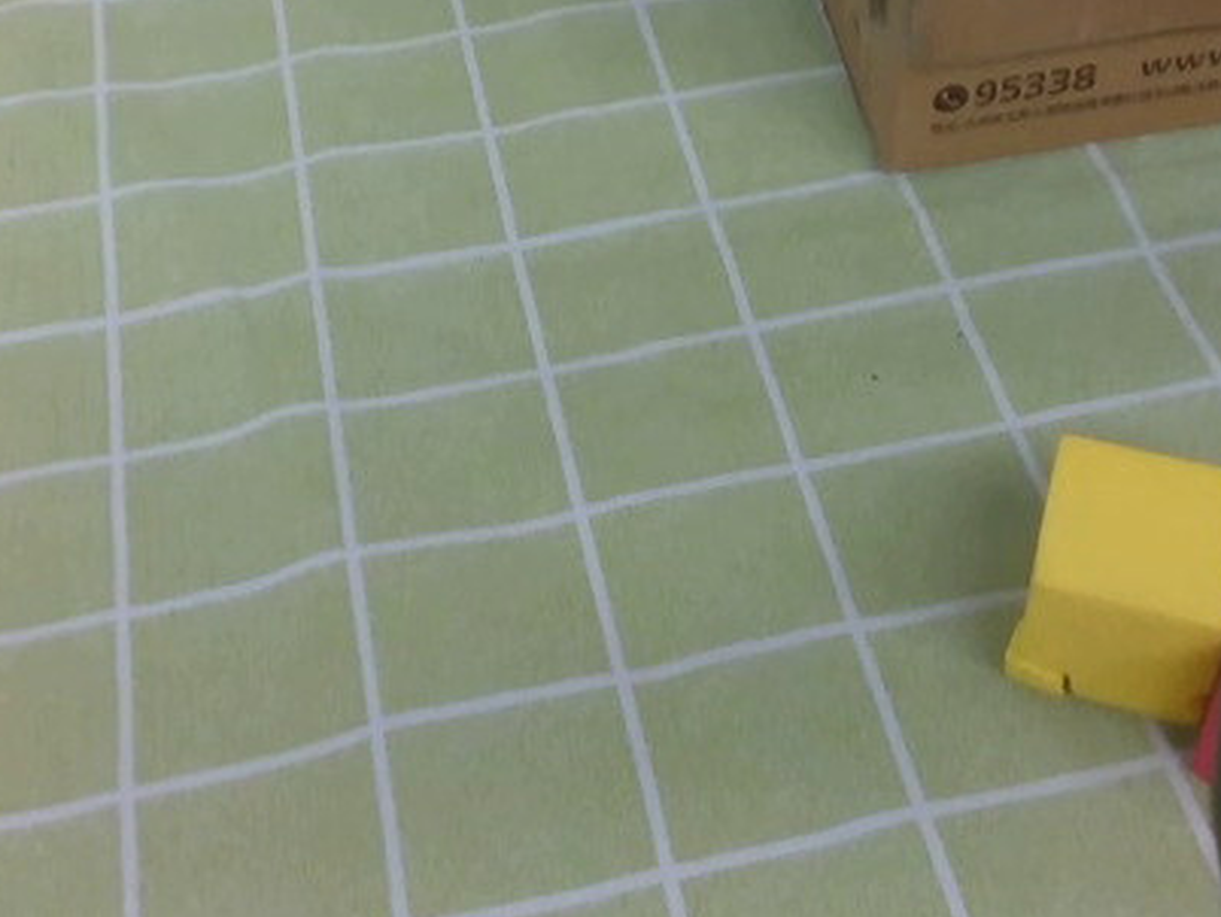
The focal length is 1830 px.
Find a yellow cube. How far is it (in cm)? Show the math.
Pixel: (1131, 575)
Opposite edges: (1103, 705), (1163, 457)
Size in pixels = sqrt((1163 - 1103)^2 + (705 - 457)^2) = 255 px
True size ≈ 5.1 cm
Depth = focal length * true size / size in pixels = 1830 * 5.1 / 255 = 36.6 cm
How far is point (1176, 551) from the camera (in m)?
0.355
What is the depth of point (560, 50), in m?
0.519
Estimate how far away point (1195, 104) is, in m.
0.478
